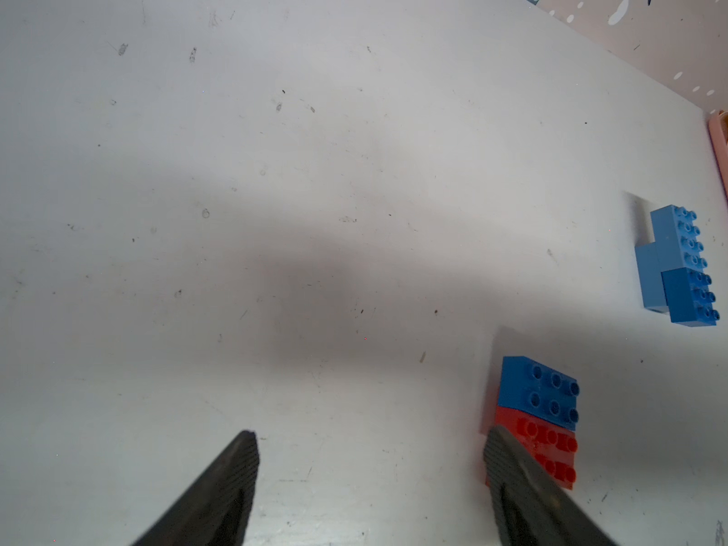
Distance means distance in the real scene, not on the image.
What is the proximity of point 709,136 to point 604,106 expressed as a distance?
0.797ft

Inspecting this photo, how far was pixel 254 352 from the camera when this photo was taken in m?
0.185

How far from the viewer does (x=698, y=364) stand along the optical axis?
323mm

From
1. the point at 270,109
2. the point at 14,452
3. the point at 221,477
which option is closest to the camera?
the point at 221,477

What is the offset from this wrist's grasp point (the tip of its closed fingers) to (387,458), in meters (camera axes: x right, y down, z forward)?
(0.013, 0.061, 0.100)

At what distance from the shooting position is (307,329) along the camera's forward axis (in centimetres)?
19.8

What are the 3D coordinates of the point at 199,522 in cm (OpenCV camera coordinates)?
(-3.5, 4.9, 6.6)

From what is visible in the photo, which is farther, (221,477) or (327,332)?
(327,332)

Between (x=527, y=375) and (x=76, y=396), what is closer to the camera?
(x=76, y=396)

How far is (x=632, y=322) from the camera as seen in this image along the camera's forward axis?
303 millimetres

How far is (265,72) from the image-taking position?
23.0 cm

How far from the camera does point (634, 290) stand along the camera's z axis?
0.316m

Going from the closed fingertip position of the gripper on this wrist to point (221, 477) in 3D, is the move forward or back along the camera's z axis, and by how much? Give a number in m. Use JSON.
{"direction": "back", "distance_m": 0.021}

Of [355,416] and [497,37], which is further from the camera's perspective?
[497,37]

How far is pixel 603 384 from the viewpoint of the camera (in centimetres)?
27.1

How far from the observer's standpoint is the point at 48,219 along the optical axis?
167 millimetres

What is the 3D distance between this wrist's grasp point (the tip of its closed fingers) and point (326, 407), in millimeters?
102

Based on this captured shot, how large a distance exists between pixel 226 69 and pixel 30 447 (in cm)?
23.3

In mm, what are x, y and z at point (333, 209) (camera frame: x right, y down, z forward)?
(-22, -43, 223)

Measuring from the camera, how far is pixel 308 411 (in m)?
0.187

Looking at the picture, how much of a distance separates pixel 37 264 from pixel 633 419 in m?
0.446

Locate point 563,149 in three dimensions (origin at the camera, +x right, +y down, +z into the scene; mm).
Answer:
(219, -127, 331)

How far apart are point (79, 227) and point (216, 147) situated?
0.288 feet

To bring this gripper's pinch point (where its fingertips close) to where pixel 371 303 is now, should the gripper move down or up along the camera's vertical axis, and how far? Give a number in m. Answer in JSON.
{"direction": "up", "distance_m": 0.029}

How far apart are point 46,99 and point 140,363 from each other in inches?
6.13

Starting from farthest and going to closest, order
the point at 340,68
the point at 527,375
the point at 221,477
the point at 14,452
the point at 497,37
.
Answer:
the point at 497,37, the point at 340,68, the point at 527,375, the point at 14,452, the point at 221,477

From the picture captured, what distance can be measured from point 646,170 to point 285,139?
0.443m
